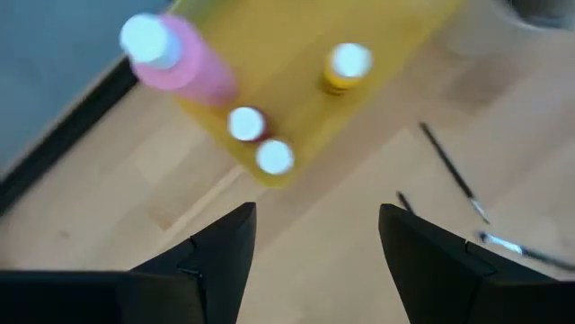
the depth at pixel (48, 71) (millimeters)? about 335 millimeters
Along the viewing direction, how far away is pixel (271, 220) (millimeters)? about 341 millimeters
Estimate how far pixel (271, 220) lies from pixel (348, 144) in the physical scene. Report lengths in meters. about 0.125 meters
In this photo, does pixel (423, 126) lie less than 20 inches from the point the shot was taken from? yes
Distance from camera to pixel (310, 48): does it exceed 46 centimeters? no
